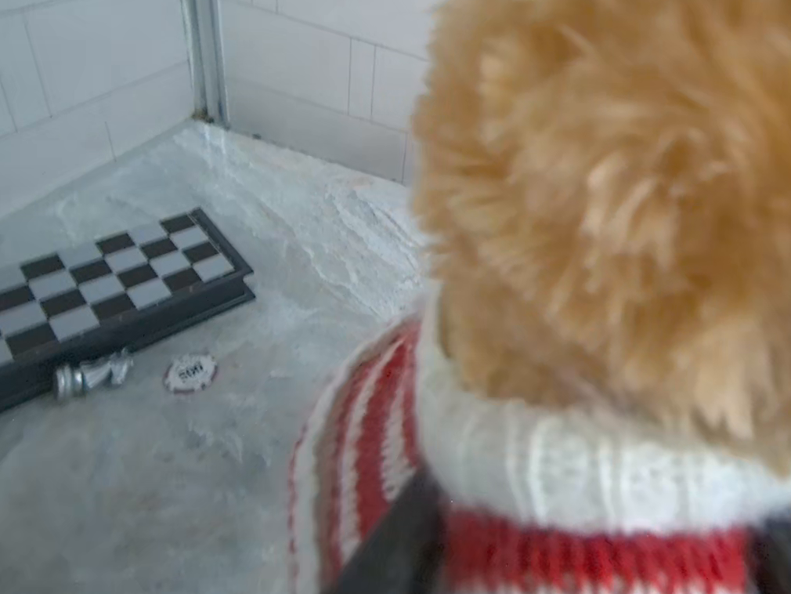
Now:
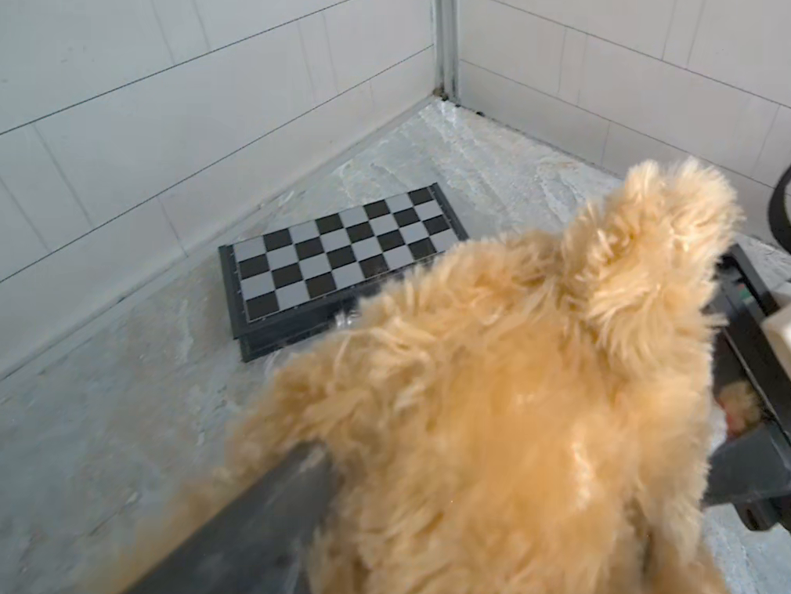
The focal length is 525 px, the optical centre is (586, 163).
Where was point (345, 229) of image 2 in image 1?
[68, 270]
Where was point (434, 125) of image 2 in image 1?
[195, 150]
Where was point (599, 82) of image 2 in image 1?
[392, 94]
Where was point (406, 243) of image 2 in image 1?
[160, 276]
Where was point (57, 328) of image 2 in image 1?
out of view
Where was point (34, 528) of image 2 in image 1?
out of view
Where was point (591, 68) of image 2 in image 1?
[383, 80]
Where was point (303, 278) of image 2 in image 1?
[1, 334]
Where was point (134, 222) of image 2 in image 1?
out of view
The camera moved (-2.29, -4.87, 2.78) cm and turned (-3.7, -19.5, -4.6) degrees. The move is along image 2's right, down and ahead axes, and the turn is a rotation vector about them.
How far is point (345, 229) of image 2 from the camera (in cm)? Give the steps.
Match in image 1: (68, 270)
Lens distortion: small, but non-square pixels can throw off triangulation
Depth ~ 62.1 cm
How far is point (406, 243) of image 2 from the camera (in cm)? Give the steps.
Match in image 1: (160, 276)
Lens distortion: small, but non-square pixels can throw off triangulation
Depth ~ 61.8 cm
